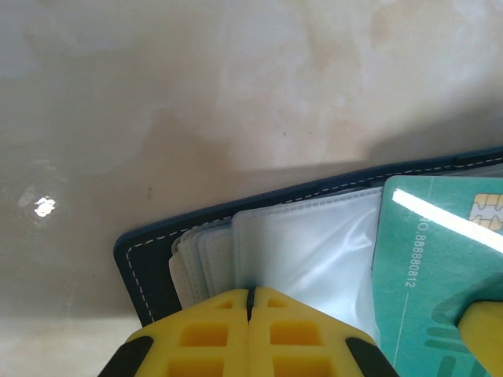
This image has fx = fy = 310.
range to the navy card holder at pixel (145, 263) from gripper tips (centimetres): 3.3
